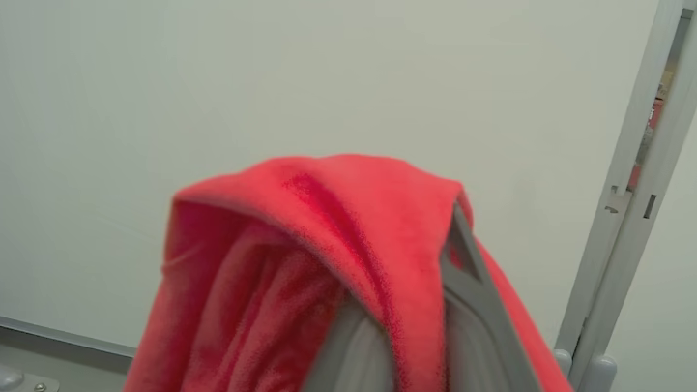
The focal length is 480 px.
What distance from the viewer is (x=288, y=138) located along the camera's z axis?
691mm

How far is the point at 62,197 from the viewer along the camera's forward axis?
31.62 inches

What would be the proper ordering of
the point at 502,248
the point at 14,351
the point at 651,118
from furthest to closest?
the point at 14,351
the point at 502,248
the point at 651,118

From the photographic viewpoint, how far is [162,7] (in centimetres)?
67.2

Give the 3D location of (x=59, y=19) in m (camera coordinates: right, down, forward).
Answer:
(-0.405, -0.248, 0.712)

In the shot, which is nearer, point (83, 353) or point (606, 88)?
point (606, 88)

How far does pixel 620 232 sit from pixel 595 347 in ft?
0.621

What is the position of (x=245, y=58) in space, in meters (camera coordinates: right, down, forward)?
(-0.138, -0.187, 0.669)

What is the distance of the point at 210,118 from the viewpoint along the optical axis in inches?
27.89

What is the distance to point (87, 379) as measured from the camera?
892mm

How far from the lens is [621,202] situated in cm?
61.3

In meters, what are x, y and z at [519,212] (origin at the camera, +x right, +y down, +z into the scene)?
(0.244, 0.023, 0.647)

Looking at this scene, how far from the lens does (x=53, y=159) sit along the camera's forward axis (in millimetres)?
786

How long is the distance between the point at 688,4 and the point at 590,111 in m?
0.166

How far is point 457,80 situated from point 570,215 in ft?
0.810

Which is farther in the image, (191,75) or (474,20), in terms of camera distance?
(191,75)

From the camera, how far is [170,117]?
0.721 meters

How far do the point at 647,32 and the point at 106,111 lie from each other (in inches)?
29.65

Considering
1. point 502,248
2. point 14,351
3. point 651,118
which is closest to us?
point 651,118

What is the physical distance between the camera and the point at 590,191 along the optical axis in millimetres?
617

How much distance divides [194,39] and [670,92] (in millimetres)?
634

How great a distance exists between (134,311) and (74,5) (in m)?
0.480

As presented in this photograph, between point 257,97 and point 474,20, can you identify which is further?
point 257,97
